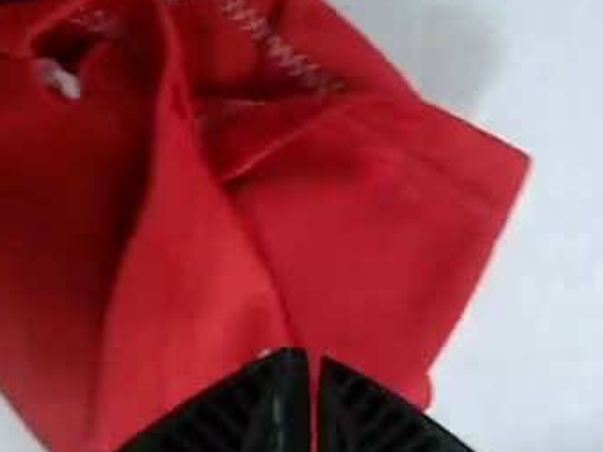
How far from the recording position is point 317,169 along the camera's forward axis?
15.9 cm

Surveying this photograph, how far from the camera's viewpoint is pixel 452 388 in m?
0.199

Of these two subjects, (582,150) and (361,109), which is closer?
(361,109)

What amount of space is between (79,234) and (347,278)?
0.053m

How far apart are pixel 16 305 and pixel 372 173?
0.073 metres

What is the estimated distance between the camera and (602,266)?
19.2 centimetres

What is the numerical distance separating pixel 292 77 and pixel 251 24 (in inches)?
0.51

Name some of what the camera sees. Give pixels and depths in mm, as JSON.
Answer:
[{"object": "red shirt", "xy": [36, 191], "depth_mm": 153}]

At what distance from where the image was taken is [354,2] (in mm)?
174

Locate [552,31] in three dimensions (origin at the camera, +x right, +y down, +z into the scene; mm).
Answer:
(56, -43, 178)

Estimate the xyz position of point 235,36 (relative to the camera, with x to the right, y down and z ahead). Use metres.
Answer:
(-0.013, -0.038, 0.163)

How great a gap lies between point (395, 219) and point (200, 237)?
0.128ft

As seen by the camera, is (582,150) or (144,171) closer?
(144,171)

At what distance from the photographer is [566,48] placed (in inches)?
7.03

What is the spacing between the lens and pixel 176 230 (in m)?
0.150

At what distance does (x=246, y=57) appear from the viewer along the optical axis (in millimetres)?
164

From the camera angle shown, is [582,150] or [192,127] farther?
[582,150]

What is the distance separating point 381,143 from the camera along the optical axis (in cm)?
15.7
